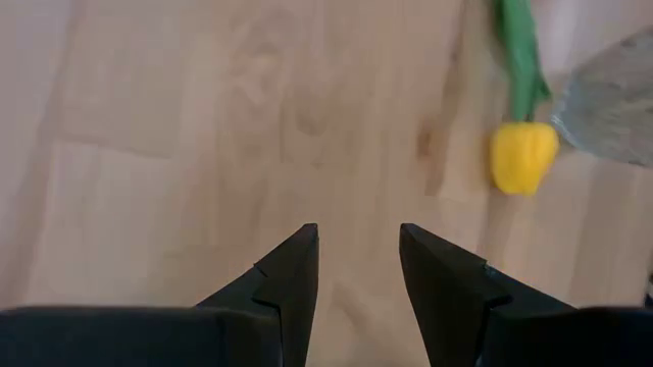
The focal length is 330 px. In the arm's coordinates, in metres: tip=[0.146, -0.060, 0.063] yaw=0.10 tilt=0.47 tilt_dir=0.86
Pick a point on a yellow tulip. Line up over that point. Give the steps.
Yellow tulip: at (524, 141)
Spot straight below the gripper: (302, 218)
Error right in the picture ≈ 0.120 m
Error up in the picture ≈ 0.042 m
Picture right, in the arm's axes = (cos(yaw), sin(yaw)) = (cos(0.10), sin(0.10)) = (0.995, 0.100)
Picture up, in the arm's axes = (-sin(yaw), cos(yaw)) = (-0.100, 0.995)
Move = error right · picture right + error up · picture up = 0.120 · (0.995, 0.100) + 0.042 · (-0.100, 0.995) = (0.115, 0.054) m
Target = tip + move = (0.146, -0.060) + (0.115, 0.054) = (0.261, -0.006) m
Distance to move = √(0.115² + 0.054²) = 0.127 m
Lined up already (within 0.02 m)? 0.127 ≥ 0.02, so no
